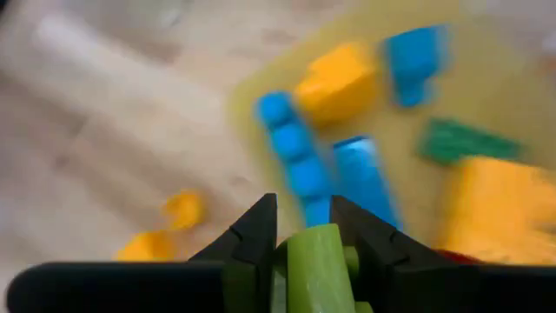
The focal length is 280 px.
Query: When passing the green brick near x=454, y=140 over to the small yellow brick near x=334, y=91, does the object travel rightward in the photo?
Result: No
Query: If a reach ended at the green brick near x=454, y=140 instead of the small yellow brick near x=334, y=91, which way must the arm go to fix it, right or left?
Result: Left
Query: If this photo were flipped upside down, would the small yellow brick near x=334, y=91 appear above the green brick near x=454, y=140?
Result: No
